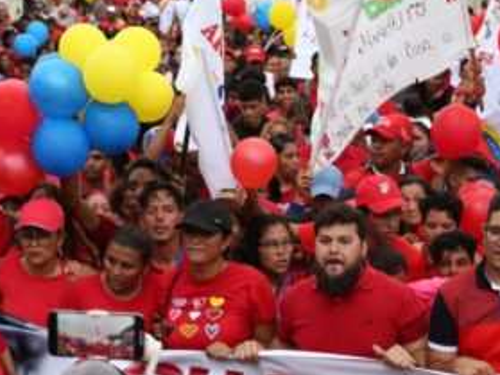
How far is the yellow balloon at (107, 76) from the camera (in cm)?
795.3
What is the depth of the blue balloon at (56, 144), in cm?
778.5
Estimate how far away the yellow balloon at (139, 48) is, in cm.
819.5
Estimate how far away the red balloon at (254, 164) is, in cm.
856.2
